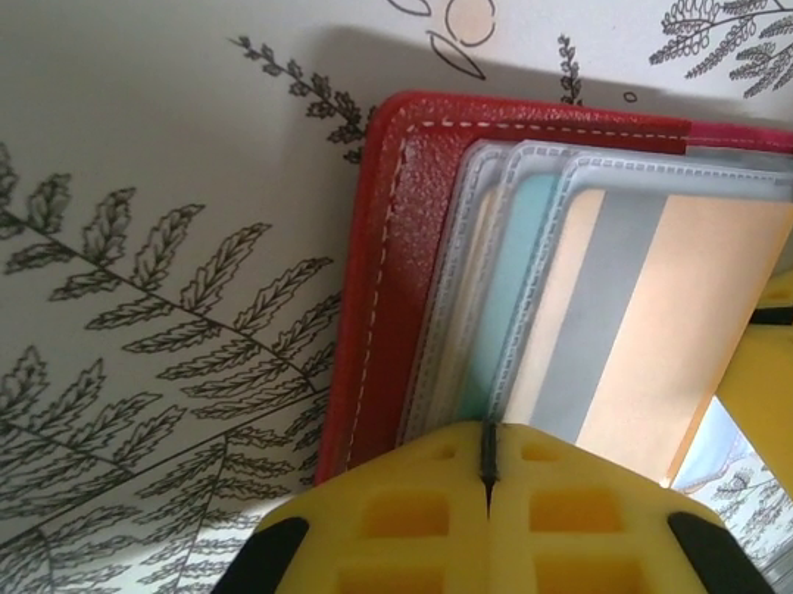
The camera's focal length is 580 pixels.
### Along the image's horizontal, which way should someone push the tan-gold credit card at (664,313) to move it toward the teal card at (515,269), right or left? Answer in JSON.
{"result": "left"}

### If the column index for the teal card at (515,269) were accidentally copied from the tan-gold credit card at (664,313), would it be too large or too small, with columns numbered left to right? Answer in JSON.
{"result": "too large"}

